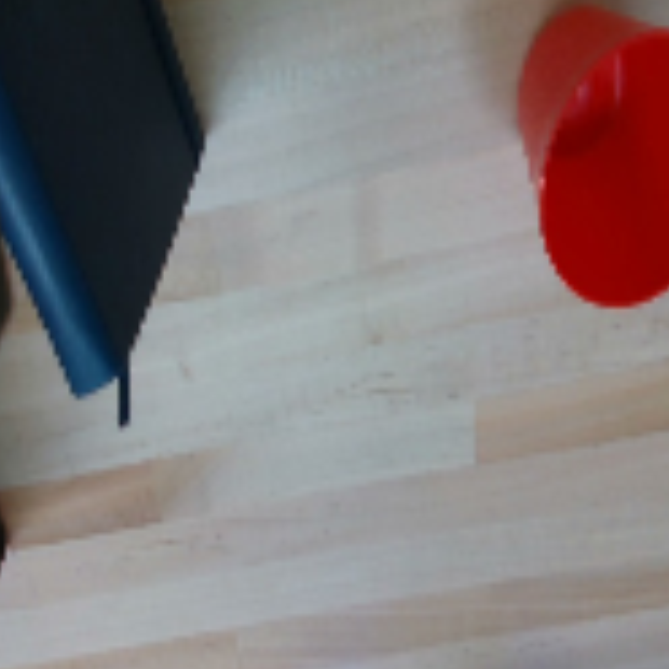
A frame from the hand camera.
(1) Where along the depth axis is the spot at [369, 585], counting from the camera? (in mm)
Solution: 444 millimetres
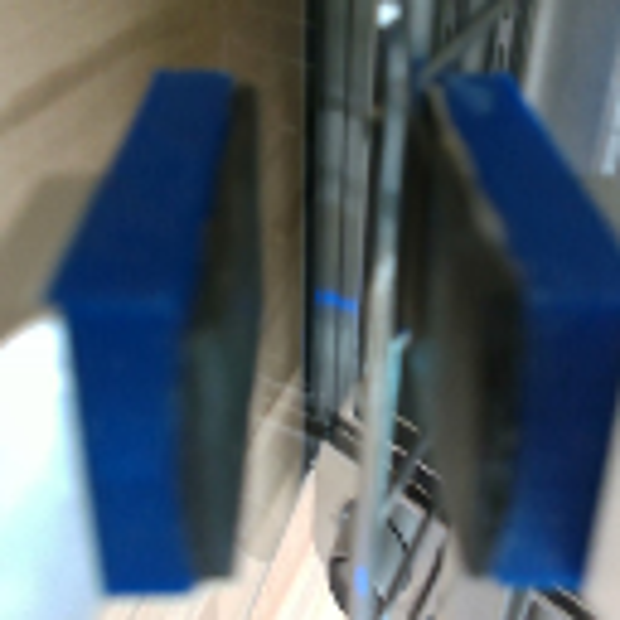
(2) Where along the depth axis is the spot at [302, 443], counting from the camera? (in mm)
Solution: 297 millimetres
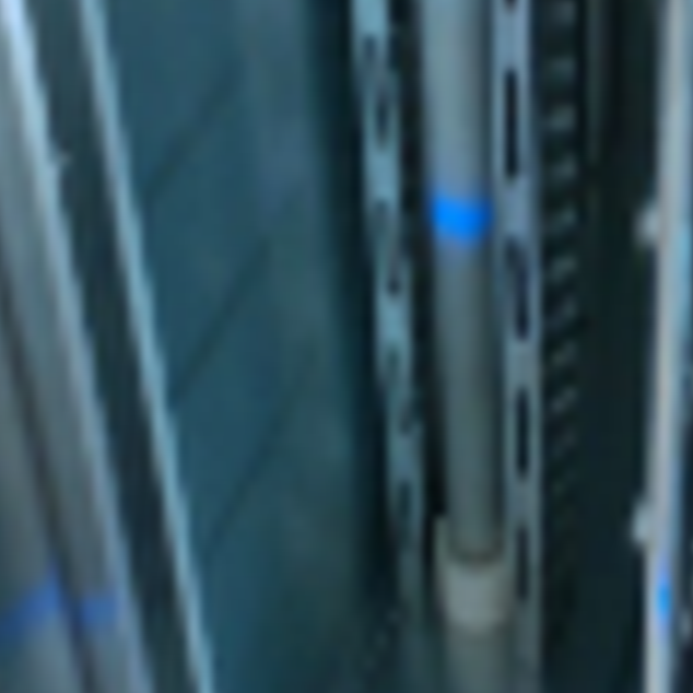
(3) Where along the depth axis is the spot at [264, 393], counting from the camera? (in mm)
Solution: 237 millimetres
